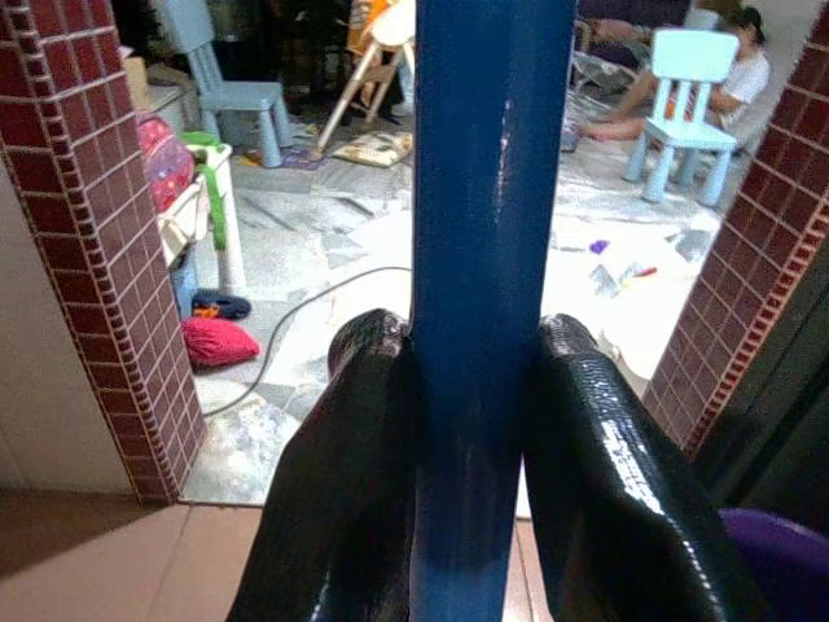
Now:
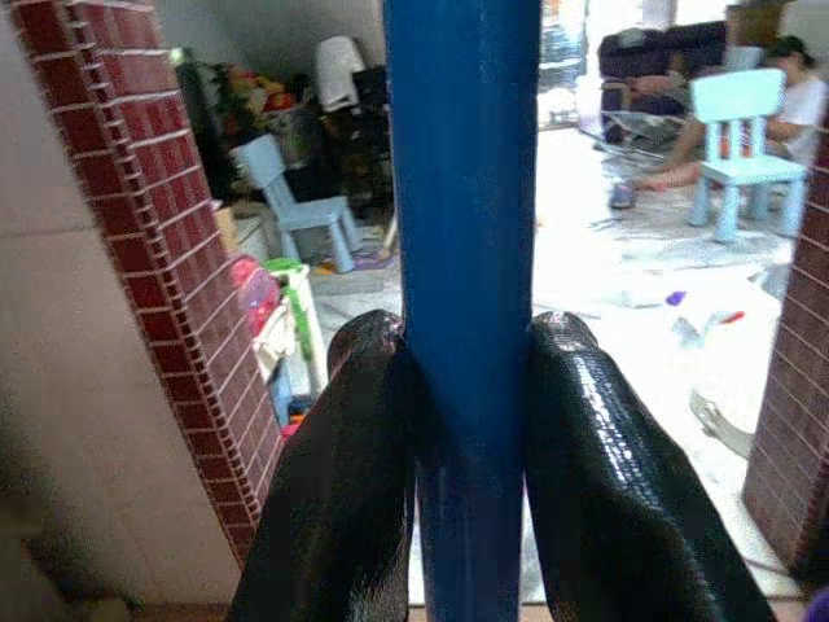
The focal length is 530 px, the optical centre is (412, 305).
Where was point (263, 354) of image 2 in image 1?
[168, 234]
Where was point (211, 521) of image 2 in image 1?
[91, 406]
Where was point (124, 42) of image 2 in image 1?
out of view
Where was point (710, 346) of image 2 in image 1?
[623, 296]
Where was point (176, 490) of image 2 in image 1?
[50, 369]
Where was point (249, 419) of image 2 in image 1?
[145, 301]
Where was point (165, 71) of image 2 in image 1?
out of view
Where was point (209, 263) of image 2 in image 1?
[109, 110]
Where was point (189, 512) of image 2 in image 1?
[65, 394]
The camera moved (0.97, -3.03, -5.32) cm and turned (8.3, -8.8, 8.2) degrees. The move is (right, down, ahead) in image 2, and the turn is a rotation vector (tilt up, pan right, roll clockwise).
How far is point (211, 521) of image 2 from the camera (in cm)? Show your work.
Match in image 1: (91, 406)
Lens distortion: small
Without the rotation = (91, 406) rotated by (-8.3, 8.8, -8.2) degrees = (204, 516)
Disparity in x = 204 − 211 = -7 px, too small to triangulate
Depth by eye ≈ 87.0 cm
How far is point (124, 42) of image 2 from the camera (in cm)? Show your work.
Match in image 1: out of view, so can't triangulate
Depth by eye ≈ 62.4 cm
